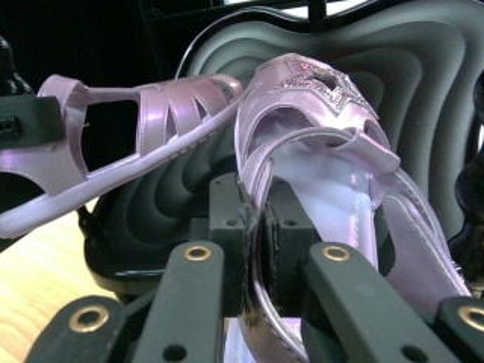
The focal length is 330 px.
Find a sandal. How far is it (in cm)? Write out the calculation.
Position in the image: (189, 105)
Endpoints: (76, 80), (128, 180)
Size in the image = √((128 − 76)² + (180 − 80)²) = 113 px
Actual size ≈ 6.1 cm
Depth = focal length × actual size ÷ size in the image = 330 × 6.1 ÷ 113 = 17.8 cm
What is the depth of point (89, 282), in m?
0.383
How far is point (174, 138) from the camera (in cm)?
19.1
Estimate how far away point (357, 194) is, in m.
0.140
